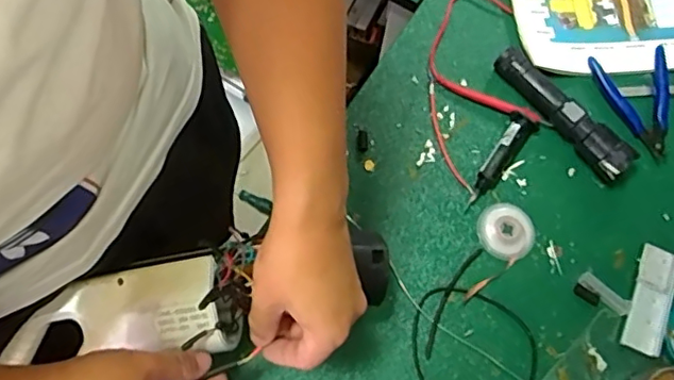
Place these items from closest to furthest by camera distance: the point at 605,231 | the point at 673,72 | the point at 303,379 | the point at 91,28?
the point at 91,28 < the point at 303,379 < the point at 605,231 < the point at 673,72

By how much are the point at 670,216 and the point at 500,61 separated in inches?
8.80

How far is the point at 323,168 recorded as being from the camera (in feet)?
1.204

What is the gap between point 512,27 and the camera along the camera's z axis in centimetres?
64.5

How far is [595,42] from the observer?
647 mm

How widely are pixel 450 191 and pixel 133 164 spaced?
0.300 metres

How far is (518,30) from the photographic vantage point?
0.643 metres

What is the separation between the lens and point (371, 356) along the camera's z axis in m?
0.537

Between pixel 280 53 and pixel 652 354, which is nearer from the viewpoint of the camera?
pixel 280 53

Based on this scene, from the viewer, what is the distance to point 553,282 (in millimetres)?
572

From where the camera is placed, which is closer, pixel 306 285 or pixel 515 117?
pixel 306 285

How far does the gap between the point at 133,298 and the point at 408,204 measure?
0.857 ft

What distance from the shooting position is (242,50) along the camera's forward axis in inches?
14.09

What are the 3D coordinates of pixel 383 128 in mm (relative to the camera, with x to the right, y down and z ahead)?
(47, -64, 605)

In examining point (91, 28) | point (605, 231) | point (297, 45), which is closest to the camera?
point (91, 28)

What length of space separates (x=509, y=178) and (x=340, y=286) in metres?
0.266

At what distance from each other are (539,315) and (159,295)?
33.3 centimetres

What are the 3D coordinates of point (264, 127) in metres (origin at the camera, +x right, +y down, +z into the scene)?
(-0.046, -0.040, 0.374)

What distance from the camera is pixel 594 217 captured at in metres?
0.591

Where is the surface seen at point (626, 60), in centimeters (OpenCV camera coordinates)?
(31.3, -14.1, 64.1)

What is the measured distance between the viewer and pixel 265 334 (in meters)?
0.447

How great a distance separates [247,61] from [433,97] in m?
0.299
